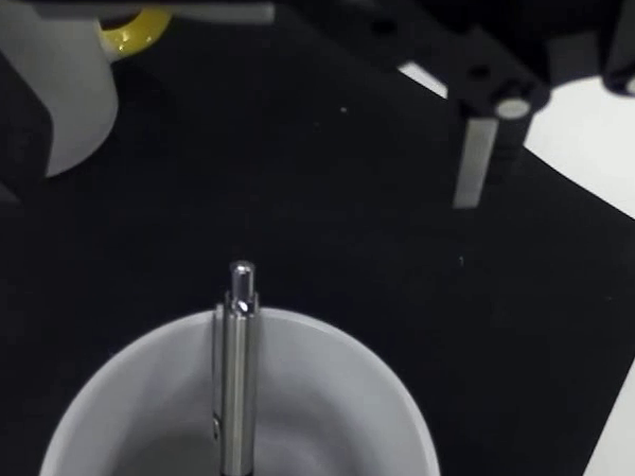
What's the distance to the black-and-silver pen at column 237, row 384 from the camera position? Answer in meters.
It's roughly 0.174m from the lens.
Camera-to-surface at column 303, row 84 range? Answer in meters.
I'd estimate 0.353m.
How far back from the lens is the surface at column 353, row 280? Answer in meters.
Somewhere near 0.303m.
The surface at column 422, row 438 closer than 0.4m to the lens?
Yes
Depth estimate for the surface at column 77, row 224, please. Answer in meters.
Roughly 0.302m from the viewpoint.
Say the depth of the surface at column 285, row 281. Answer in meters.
0.298m, roughly.
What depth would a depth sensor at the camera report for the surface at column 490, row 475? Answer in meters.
Its depth is about 0.267m.
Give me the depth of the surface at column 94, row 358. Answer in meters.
I'd estimate 0.275m.
